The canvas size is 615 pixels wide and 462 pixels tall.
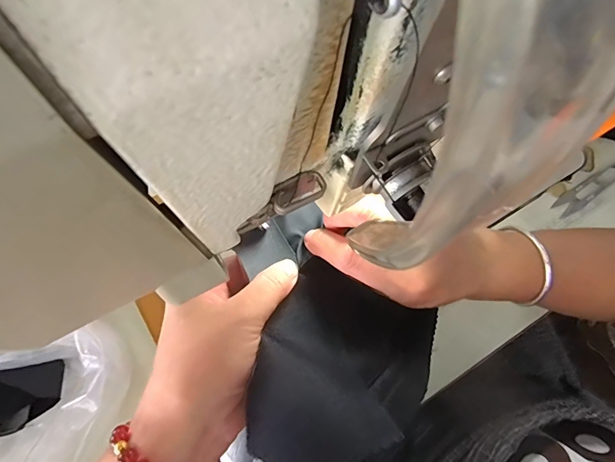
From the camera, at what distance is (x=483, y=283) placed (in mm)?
280

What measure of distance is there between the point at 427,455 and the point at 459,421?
8.5 cm

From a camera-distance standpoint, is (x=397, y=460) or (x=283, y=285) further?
(x=397, y=460)

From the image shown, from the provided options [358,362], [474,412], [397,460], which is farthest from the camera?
[474,412]

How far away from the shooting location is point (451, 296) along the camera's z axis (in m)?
0.275

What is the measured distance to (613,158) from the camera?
487mm

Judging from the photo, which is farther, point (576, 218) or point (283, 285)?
point (576, 218)

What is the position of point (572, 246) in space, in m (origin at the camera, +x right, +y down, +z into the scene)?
(0.216, 0.013, 0.319)

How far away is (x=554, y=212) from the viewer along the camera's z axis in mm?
468

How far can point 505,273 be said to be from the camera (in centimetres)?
28.3

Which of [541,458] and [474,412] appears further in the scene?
[474,412]

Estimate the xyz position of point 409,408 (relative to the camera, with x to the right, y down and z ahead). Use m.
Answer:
(0.060, 0.105, 0.238)

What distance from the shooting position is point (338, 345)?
237 mm

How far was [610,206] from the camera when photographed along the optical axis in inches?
18.37

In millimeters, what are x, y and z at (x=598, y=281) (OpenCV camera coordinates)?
(225, 39, 301)

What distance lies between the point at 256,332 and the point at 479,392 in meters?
0.391

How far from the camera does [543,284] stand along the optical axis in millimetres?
296

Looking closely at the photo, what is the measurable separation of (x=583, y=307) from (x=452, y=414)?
0.217 meters

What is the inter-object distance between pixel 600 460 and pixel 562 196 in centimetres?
33.0

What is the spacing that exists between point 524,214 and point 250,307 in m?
0.382

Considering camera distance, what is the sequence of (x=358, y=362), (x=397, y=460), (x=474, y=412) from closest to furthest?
1. (x=358, y=362)
2. (x=397, y=460)
3. (x=474, y=412)

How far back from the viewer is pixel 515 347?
1.834 feet

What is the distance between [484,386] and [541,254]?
0.920ft
